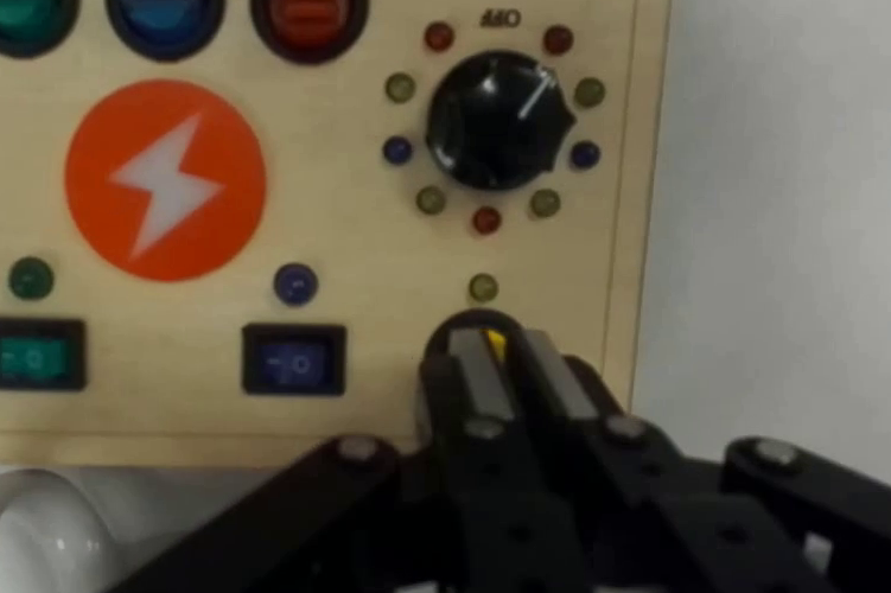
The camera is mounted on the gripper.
Q1. Nudge the black knob a little leftward in the picture: are the blue rocker switch and the black knob then further apart or closer together?
A1. Closer together

Q2. If a tool sweeps the black knob rightward in the camera image, does the black knob get closer to the blue rocker switch?
A2. No

Q3. If a horizontal line sweeps down the photo from its top edge, which would it touch first, the black knob or the blue rocker switch?
A3. The black knob

